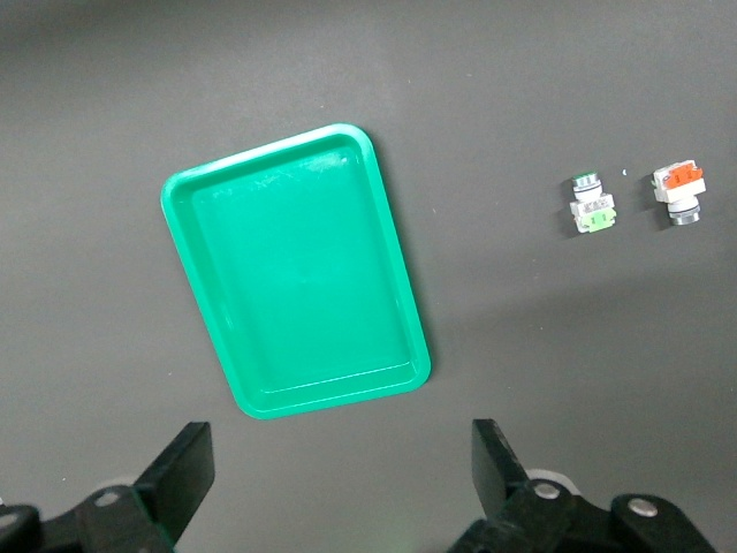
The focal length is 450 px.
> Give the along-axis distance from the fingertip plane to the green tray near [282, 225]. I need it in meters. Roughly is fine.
Approximately 0.39 meters.
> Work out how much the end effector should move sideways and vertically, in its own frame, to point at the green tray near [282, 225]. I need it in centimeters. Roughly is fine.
Go 10 centimeters to the left and 10 centimeters up.
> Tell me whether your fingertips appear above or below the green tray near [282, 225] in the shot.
The fingertips appear below the green tray near [282, 225] in the shot.
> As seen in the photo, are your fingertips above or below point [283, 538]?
In the photo, the fingertips are above point [283, 538].
